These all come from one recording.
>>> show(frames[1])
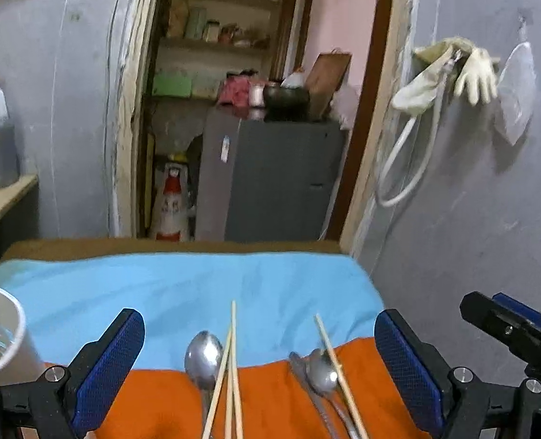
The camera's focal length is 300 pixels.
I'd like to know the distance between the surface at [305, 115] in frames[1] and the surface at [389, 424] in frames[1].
1277 mm
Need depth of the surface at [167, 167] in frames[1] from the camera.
1684 mm
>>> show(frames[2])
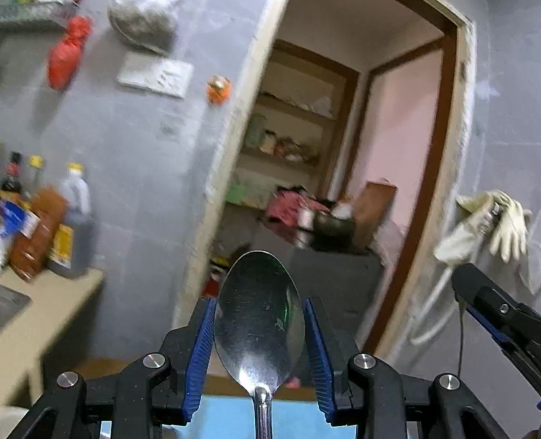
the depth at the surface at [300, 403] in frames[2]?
382 mm
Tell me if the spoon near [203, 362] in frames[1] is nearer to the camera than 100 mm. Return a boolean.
false
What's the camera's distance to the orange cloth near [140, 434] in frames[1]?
153 mm
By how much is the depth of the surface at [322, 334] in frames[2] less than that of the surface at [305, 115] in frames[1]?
1197 mm
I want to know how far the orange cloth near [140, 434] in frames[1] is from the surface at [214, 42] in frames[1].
2009 mm
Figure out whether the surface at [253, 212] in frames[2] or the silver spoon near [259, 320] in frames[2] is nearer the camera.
the silver spoon near [259, 320] in frames[2]
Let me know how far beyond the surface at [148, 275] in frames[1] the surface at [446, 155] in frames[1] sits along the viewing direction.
447 mm
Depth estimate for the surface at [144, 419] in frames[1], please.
166 mm
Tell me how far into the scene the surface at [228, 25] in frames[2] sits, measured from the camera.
627 mm
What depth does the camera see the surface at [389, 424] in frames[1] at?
198 mm
